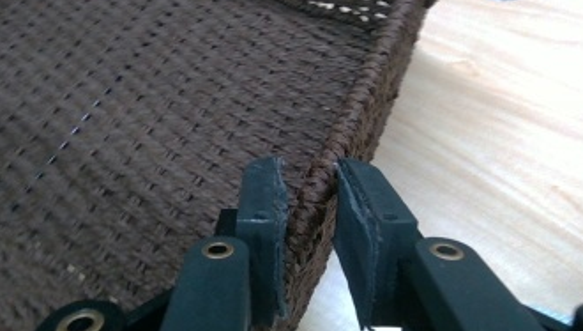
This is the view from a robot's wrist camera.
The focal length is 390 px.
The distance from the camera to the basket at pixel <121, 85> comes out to 24.2cm.
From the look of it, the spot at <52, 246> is 18.9cm from the camera.
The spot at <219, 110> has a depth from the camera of 23.3cm.
